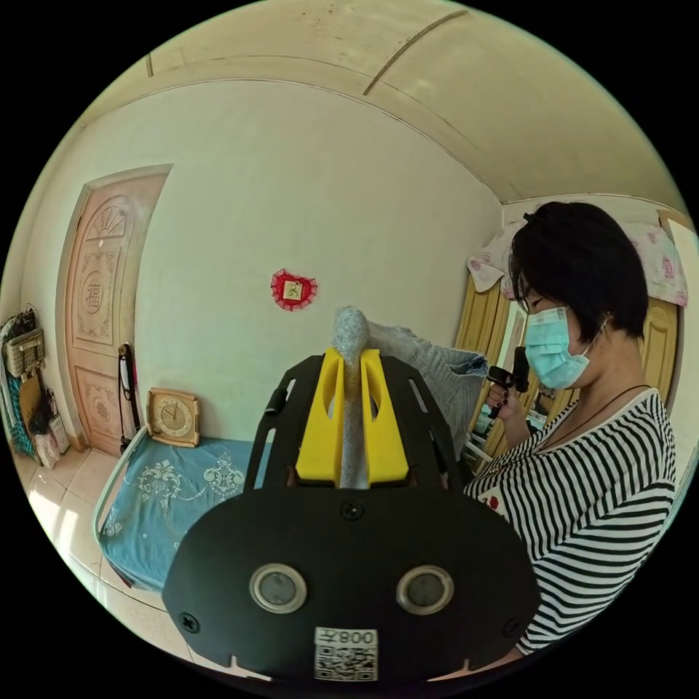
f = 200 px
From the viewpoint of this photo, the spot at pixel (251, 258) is 40 in away.
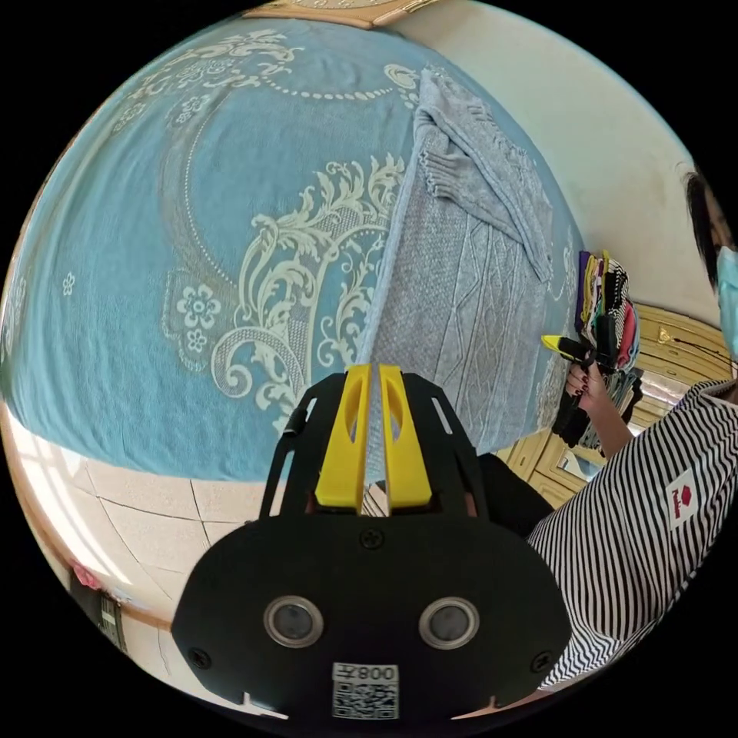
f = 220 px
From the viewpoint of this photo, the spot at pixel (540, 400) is 22 in away.
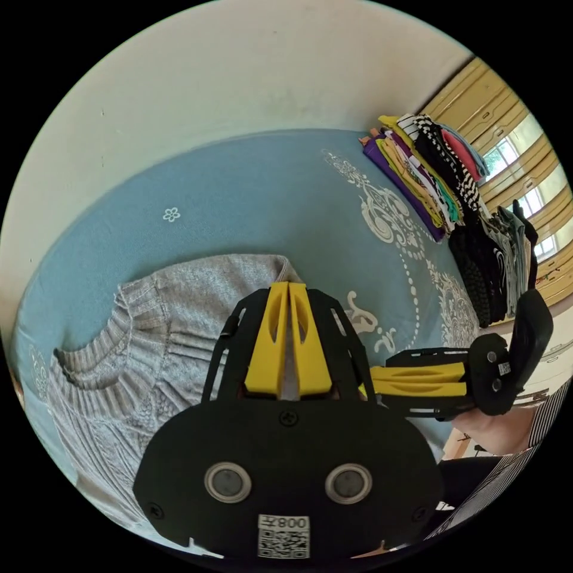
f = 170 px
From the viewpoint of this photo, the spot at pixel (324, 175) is 11 in away.
